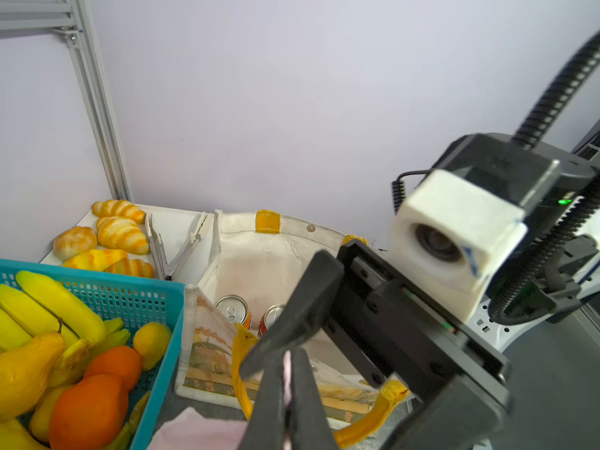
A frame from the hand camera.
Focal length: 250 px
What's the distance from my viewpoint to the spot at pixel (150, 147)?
607 mm.
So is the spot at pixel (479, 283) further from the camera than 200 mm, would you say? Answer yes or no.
No.
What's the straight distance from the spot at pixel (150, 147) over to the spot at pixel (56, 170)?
192 mm.
